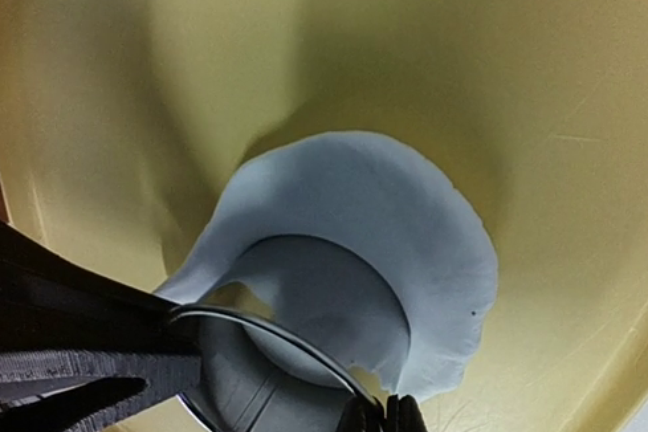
remaining gripper advance to the yellow board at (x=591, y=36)? (in m) Reply in plain English.
0.015 meters more.
If the gripper were to line up with the yellow board, would it shift left or right? Reply in plain English.
Right, judging by the image.
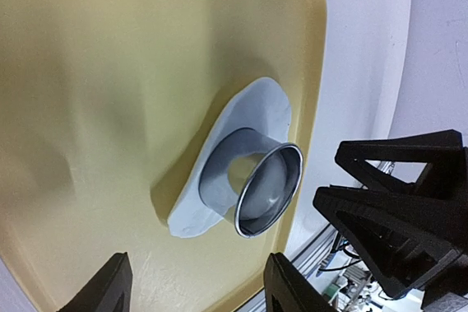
remaining gripper advance to the yellow board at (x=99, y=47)? (in m) Reply in plain English.
0.041 meters more.
If the gripper were to line up with the yellow board, would it shift left or right? Reply in plain English.
Left, judging by the image.
